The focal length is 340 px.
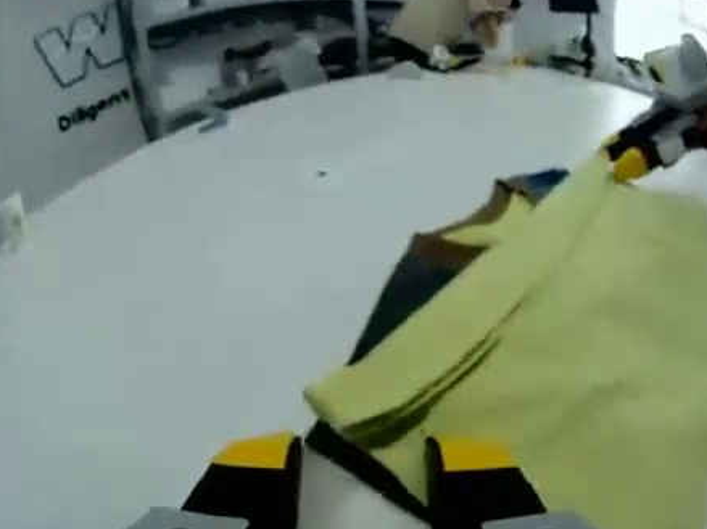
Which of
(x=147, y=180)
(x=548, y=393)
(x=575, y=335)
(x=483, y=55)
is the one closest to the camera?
(x=548, y=393)

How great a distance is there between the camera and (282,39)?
238.0 centimetres

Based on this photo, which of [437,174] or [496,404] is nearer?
[496,404]

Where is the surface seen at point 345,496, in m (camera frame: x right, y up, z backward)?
(-0.004, -0.090, -0.112)

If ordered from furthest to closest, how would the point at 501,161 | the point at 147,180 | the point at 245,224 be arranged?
the point at 147,180 → the point at 501,161 → the point at 245,224

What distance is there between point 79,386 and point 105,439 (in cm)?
5.5

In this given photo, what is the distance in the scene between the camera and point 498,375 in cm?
13.6

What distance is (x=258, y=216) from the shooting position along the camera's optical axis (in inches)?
11.62

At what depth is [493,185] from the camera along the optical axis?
11.18 inches

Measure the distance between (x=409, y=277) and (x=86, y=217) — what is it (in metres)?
0.48

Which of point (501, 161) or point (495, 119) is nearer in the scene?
point (501, 161)

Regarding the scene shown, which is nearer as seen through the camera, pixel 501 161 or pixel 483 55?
pixel 501 161

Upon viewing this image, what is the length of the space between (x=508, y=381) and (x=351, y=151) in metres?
0.33

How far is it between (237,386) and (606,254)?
0.810 ft

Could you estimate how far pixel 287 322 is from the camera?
0.625 ft

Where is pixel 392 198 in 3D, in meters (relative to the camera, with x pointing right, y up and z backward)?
(0.033, 0.057, -0.293)

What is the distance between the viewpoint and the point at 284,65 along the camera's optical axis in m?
1.69

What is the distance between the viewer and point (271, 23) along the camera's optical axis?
2236 mm

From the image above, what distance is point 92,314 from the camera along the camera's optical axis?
0.709ft

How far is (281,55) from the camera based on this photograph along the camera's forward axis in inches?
67.21

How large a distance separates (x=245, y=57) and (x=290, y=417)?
2.84 meters

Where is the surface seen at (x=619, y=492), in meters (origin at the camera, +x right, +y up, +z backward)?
(0.101, -0.085, -0.077)

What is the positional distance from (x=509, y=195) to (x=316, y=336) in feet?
0.67
